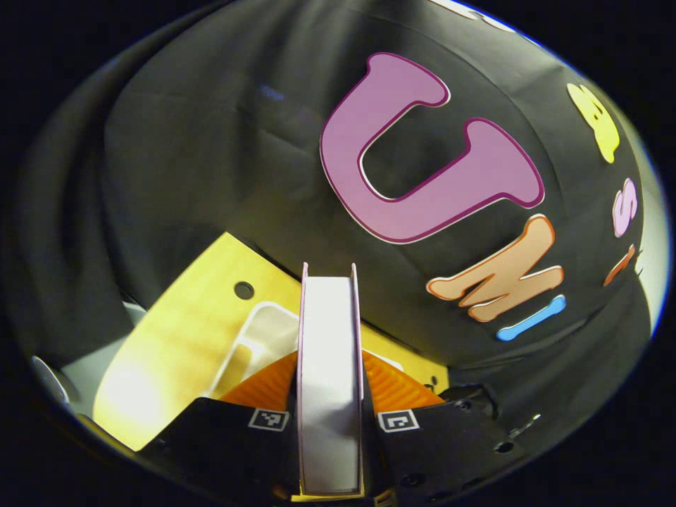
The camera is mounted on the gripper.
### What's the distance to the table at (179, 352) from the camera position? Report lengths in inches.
About 12.1 in

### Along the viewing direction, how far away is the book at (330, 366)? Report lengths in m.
About 0.103 m

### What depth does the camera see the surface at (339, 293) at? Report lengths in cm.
About 13.7 cm

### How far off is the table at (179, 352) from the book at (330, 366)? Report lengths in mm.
About 387 mm

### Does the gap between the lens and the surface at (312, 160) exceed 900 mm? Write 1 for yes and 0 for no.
0

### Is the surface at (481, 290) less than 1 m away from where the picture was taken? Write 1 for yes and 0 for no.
1

